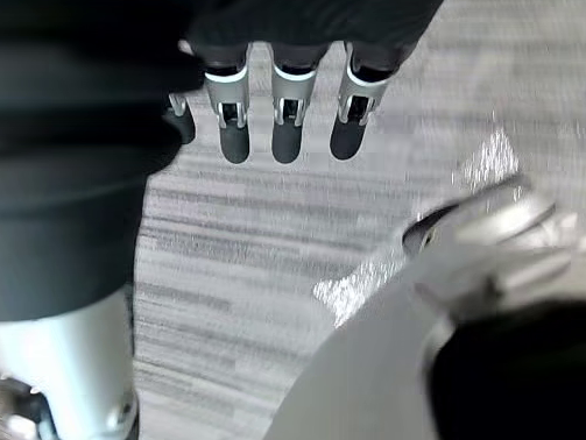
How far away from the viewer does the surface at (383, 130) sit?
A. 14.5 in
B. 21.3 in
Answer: B
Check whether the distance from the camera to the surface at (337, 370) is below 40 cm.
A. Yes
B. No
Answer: A
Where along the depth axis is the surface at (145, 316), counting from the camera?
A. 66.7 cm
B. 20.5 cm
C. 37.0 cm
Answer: A
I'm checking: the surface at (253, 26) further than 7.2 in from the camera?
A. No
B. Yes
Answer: A
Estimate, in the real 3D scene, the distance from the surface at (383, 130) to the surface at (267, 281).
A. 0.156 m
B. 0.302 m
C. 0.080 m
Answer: B
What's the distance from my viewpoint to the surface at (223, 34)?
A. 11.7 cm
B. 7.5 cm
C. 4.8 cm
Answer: B
